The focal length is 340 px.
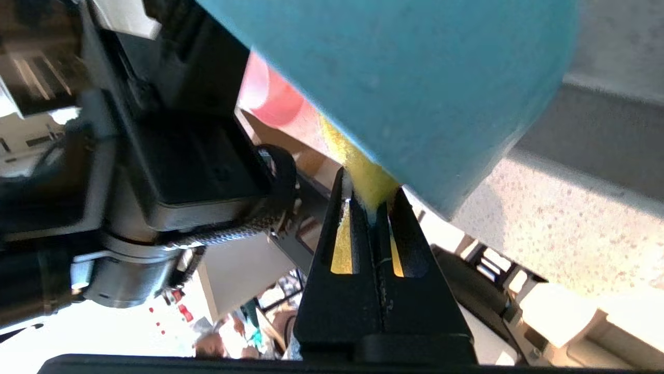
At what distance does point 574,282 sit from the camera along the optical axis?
0.946ft

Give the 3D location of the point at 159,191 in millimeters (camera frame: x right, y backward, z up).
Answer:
(-64, -122, -1)

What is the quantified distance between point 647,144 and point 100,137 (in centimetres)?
41.4

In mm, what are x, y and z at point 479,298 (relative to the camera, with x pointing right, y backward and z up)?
(219, -497, -163)

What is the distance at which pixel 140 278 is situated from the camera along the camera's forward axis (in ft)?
0.592

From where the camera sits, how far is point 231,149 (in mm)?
151

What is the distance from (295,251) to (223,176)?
0.489 meters

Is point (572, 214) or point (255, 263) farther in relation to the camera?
point (255, 263)

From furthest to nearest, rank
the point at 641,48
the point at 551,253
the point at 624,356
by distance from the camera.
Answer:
the point at 624,356 > the point at 641,48 > the point at 551,253

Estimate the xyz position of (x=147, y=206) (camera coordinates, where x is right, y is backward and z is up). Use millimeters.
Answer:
(-69, -124, -6)

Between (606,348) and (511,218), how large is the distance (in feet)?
4.280

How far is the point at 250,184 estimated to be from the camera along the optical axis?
14.6 cm

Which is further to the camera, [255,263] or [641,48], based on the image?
[255,263]

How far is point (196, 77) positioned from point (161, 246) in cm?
8.5

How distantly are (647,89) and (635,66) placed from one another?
0.090ft

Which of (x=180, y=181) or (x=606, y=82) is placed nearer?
(x=180, y=181)

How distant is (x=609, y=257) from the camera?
0.855ft

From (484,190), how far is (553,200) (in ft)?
0.189

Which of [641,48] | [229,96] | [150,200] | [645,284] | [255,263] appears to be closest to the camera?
[150,200]

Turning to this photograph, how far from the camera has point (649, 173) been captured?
0.862 ft

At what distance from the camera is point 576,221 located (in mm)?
268

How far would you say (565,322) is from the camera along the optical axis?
101.0cm

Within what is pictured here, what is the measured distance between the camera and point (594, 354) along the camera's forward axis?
1.137 metres
